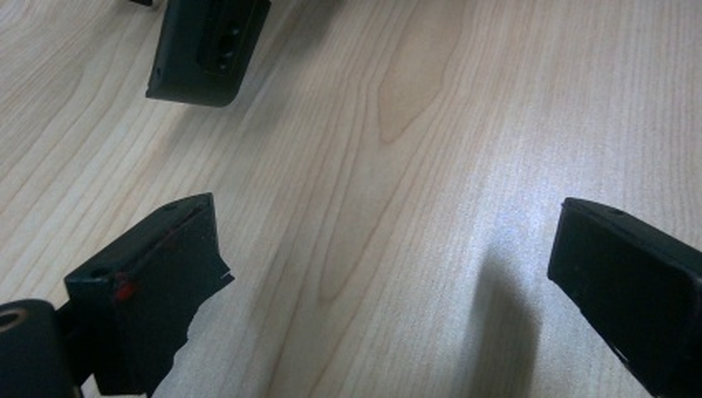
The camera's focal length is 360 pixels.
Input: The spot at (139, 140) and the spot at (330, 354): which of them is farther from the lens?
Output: spot at (139, 140)
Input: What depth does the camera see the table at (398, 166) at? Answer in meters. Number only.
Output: 0.123
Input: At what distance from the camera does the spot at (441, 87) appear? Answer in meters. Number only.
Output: 0.135
